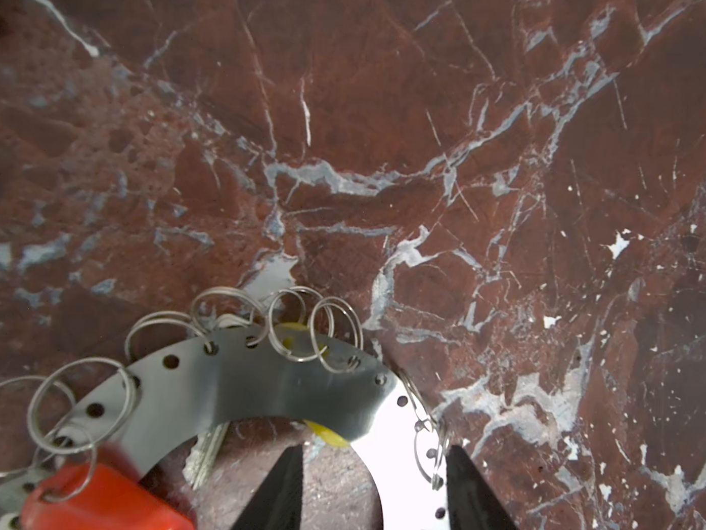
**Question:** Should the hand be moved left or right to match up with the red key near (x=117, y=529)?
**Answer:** left

